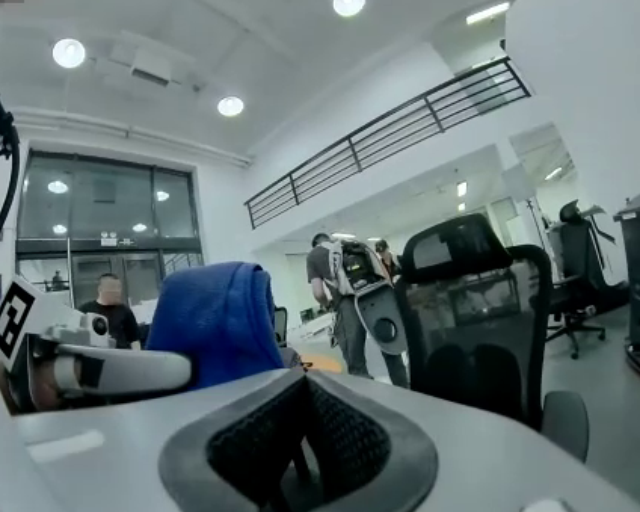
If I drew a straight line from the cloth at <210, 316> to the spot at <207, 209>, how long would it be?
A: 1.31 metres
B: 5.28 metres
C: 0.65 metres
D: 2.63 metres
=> B
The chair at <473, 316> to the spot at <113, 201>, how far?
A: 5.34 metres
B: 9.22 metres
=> A
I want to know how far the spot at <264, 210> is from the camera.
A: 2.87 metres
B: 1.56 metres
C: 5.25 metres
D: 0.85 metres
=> C
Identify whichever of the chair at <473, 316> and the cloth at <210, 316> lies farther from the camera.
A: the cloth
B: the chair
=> B
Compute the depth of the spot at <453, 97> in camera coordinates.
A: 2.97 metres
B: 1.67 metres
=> A
